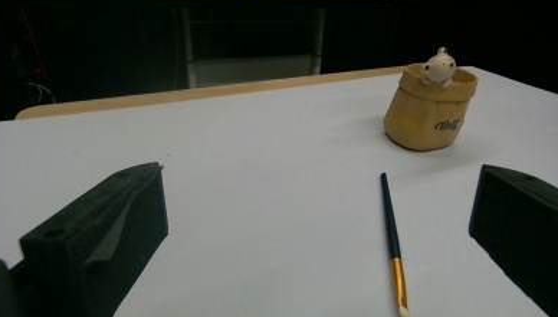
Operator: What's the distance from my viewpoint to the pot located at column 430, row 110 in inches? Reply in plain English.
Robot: Roughly 12.3 inches from the viewpoint.
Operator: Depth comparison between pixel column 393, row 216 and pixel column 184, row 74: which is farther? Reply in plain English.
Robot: My answer is pixel column 184, row 74.
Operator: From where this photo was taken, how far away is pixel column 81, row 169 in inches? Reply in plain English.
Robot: Around 11.3 inches.
